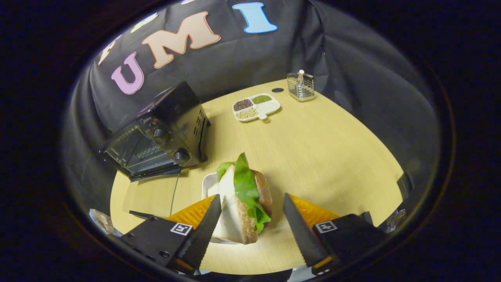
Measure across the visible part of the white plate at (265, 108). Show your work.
Real size ≈ 15.5 cm
Edges: (233, 114), (278, 102)
Size in pixels = √((278 − 233)² + (114 − 102)²) = 47 px
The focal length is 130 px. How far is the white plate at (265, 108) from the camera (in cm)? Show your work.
Depth = focal length × real size / size in pixels = 130 × 15.5 / 47 = 42.9 cm
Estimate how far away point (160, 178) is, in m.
0.30
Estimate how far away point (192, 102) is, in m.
0.34
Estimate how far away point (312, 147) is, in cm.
27.3
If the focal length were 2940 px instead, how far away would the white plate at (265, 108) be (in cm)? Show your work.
Depth = focal length × real size / size in pixels = 2940 × 15.5 / 47 = 969.6 cm
